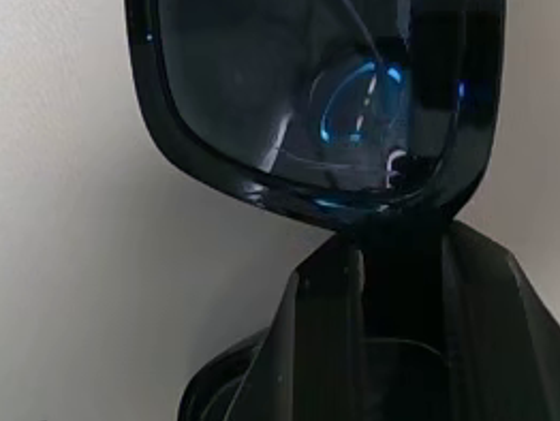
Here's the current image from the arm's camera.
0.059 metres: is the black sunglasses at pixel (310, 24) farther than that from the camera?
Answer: Yes.
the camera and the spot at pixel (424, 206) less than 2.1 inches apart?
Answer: No.
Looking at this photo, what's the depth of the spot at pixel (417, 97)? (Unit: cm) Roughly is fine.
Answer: Approximately 12 centimetres.
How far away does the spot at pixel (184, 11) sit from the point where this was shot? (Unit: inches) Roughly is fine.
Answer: Approximately 5 inches.
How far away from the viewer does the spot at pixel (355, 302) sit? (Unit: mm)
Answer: Approximately 109 millimetres.
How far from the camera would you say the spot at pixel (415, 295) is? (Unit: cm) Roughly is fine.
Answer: Approximately 12 centimetres.
